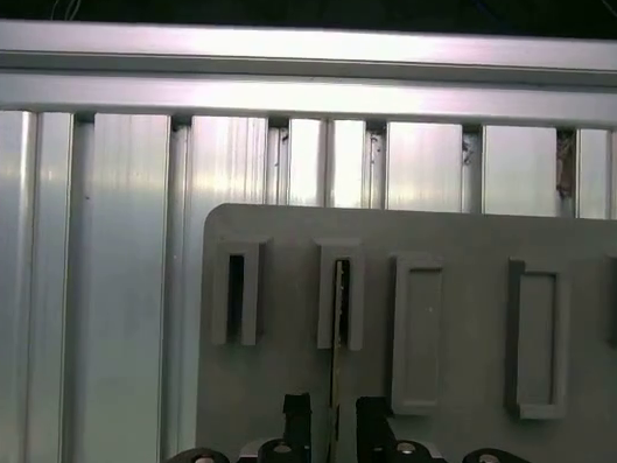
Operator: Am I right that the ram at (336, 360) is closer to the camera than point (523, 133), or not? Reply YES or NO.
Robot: YES
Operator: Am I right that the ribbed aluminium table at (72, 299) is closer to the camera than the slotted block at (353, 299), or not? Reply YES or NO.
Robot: NO
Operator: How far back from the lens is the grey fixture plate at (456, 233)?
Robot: 18.0 cm
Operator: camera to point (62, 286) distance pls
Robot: 18.4 cm
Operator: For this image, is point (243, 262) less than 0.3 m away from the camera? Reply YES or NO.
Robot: YES
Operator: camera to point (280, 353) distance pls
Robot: 17.8 cm
